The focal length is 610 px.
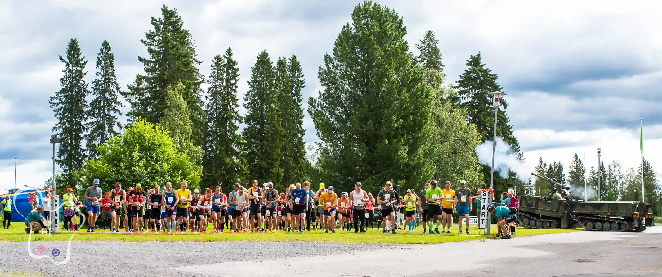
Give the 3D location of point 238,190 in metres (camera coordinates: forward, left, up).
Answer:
(19.86, 2.98, -1.67)

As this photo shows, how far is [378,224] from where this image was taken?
22.7m

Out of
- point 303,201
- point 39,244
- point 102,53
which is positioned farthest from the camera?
point 102,53

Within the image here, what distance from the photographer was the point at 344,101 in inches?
1558

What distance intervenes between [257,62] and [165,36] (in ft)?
33.3

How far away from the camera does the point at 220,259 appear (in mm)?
10344

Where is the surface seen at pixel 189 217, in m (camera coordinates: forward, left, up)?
(32.22, 7.41, -4.17)

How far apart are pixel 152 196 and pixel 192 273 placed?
11373 mm

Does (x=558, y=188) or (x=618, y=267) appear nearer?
(x=618, y=267)

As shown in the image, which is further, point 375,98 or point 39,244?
point 375,98

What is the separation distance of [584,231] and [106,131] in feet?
139

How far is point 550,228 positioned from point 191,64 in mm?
33512

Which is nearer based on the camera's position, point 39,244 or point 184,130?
point 39,244

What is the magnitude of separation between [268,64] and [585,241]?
44829mm

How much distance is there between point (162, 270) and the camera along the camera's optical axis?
8.77 metres

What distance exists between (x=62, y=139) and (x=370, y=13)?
1227 inches

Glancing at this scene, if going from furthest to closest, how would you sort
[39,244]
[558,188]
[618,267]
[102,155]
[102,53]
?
[102,53] > [102,155] > [558,188] > [39,244] > [618,267]

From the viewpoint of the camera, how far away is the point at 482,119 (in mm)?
57562

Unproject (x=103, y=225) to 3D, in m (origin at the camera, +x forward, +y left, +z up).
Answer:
(33.75, 12.52, -4.80)

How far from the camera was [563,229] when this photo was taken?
29922mm

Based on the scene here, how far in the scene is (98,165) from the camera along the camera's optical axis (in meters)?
41.4

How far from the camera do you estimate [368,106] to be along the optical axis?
38.7 m

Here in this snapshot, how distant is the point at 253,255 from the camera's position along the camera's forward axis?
11078mm
